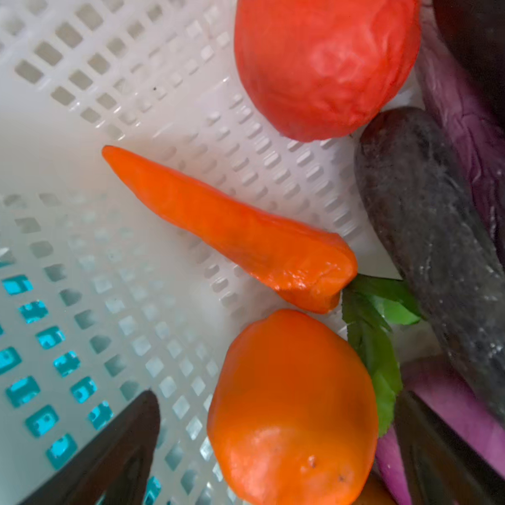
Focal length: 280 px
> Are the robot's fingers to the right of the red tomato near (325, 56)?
No
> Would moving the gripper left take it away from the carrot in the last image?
Yes
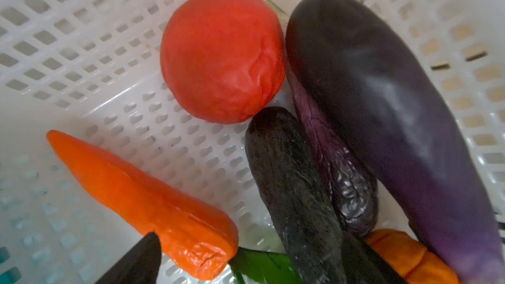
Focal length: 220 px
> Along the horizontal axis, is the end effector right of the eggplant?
No
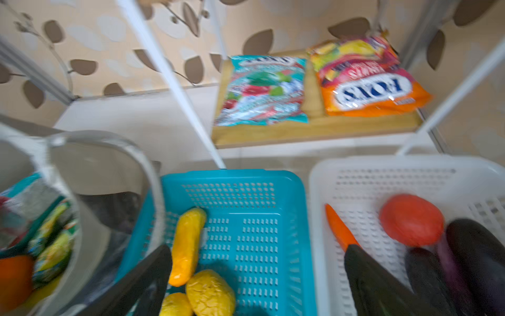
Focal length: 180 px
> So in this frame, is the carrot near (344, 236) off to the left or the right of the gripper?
Right
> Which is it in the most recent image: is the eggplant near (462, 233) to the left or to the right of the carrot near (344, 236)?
Right
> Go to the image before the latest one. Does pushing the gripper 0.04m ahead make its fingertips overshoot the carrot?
Yes
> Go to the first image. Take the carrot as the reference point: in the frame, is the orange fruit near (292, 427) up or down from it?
Down
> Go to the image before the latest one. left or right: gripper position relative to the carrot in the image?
Right
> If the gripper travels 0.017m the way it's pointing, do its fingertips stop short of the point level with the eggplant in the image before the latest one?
Yes
